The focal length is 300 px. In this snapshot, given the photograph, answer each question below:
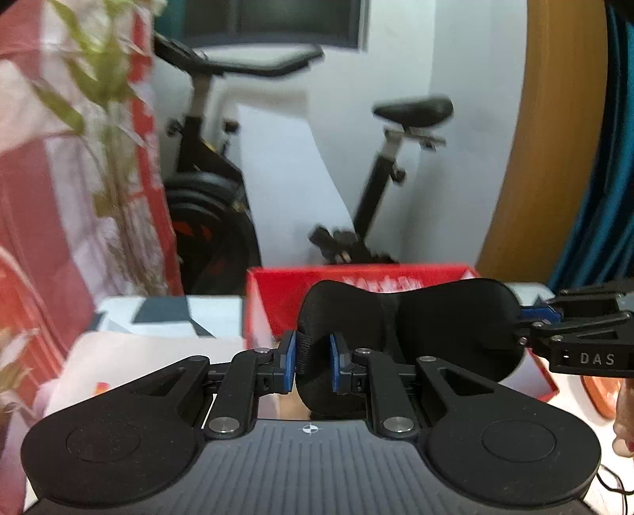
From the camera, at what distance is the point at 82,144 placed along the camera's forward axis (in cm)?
34.8

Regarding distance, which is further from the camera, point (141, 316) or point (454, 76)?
point (454, 76)

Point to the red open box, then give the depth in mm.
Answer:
[277, 301], 370 mm

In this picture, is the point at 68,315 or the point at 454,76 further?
the point at 454,76

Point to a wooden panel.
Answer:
(555, 139)

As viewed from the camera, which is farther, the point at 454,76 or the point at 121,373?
the point at 454,76

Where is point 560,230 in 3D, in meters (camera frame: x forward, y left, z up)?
(0.650, -0.743, 0.109)

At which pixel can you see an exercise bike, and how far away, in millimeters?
(380, 190), 886 millimeters

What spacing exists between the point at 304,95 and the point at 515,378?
1045 millimetres

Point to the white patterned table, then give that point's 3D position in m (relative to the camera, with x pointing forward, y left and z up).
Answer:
(151, 349), at (0.381, 0.239, -0.122)

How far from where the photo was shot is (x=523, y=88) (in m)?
0.477

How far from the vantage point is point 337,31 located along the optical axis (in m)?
0.917

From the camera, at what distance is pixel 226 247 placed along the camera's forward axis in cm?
92.2

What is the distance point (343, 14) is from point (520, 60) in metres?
0.768

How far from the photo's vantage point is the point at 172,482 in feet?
0.125

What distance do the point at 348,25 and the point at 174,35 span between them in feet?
2.399

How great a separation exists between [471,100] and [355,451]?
988mm

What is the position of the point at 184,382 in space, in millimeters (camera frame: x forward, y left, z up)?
(75, 37, -33)

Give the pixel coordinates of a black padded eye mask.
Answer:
(412, 325)

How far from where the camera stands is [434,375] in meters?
0.079

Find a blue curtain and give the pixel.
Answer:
(606,190)

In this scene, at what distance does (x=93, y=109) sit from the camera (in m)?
0.354

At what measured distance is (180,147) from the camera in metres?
0.752
